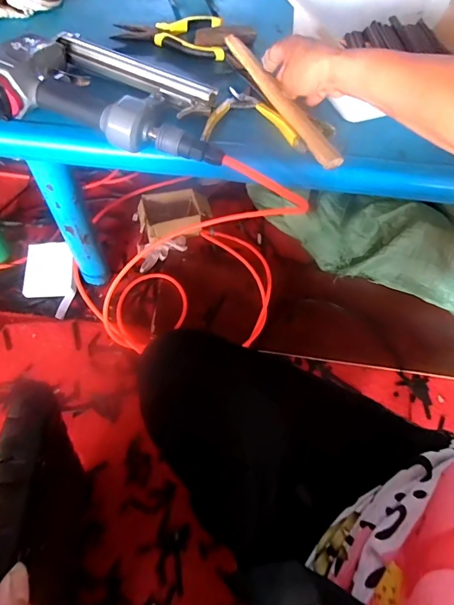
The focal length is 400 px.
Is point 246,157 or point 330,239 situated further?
point 330,239

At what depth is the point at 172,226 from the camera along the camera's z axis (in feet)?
2.97

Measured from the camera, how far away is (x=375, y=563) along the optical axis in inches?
11.83

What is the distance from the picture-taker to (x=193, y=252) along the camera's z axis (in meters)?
0.95

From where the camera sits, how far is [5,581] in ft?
0.57

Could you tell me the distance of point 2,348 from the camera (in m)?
0.82

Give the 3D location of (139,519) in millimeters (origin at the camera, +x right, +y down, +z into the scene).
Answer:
(-155, 377, 740)

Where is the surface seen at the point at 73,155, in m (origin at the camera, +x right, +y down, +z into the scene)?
(-0.182, -0.175, 0.458)

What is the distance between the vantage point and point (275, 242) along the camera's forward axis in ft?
3.31

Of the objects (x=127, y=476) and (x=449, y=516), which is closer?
(x=449, y=516)

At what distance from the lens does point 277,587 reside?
0.34m

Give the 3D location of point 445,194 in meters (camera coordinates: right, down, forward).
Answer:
(0.258, -0.130, 0.478)

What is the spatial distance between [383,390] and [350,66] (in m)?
0.68

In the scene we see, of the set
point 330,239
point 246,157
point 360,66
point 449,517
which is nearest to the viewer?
point 449,517

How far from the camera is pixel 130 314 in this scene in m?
0.89

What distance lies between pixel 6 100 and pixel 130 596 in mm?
755

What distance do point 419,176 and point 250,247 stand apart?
53.8 centimetres

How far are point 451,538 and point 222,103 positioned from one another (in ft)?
1.54

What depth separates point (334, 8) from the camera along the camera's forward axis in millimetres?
538

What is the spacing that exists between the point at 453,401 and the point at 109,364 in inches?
28.07

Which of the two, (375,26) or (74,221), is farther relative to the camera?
(74,221)

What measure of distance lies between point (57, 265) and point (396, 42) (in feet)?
2.49

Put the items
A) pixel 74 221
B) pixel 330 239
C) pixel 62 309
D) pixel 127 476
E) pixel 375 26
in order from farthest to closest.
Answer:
pixel 330 239 → pixel 62 309 → pixel 127 476 → pixel 74 221 → pixel 375 26
